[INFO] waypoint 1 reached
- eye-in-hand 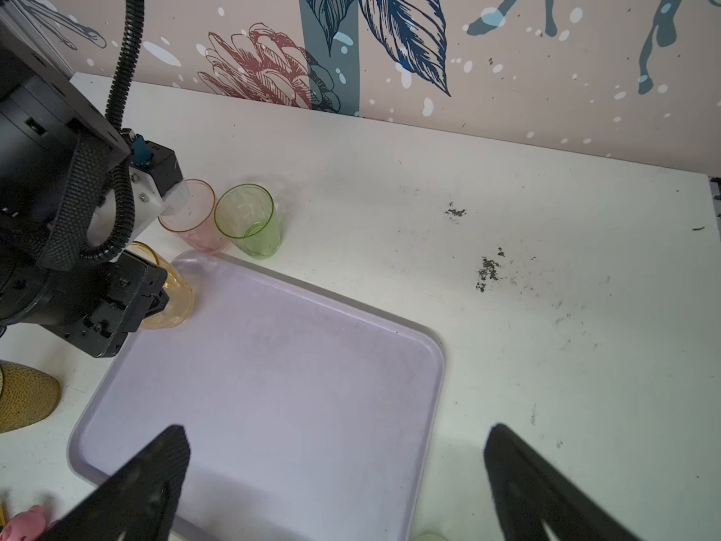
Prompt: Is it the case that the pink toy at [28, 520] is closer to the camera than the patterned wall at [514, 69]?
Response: Yes

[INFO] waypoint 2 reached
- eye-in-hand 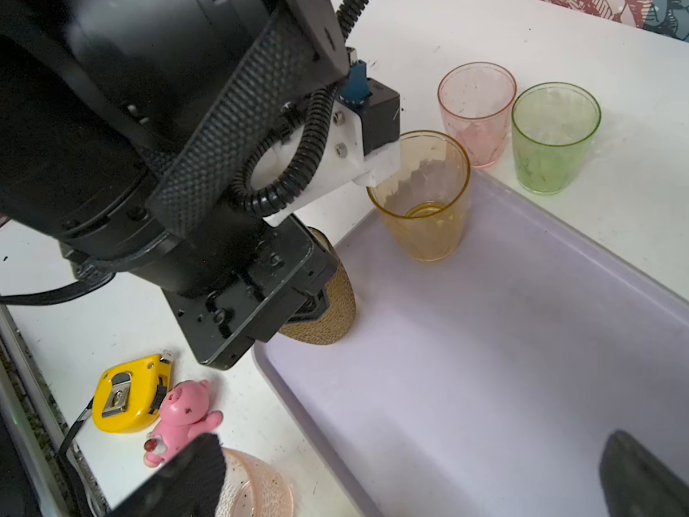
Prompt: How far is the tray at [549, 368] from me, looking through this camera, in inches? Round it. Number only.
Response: 11

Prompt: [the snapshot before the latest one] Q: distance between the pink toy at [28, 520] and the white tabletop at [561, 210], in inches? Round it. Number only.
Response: 28

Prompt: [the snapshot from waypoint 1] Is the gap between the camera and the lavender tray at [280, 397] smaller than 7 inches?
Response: No

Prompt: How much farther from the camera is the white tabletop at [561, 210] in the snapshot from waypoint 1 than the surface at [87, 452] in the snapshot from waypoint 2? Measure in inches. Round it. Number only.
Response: 2

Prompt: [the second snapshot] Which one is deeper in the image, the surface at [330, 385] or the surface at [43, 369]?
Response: surface at [43, 369]

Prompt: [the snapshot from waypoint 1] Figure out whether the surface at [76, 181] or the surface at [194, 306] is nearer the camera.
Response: surface at [76, 181]

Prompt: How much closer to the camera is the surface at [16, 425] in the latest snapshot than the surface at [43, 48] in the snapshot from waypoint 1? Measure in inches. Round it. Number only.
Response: 5

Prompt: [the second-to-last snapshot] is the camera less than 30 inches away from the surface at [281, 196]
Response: Yes

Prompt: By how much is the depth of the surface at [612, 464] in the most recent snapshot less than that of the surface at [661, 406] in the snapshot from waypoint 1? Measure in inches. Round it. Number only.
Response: 11

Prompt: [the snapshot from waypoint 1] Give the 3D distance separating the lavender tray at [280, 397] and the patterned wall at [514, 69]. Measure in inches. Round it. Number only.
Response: 20

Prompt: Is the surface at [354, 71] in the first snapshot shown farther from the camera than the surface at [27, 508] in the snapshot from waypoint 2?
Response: Yes

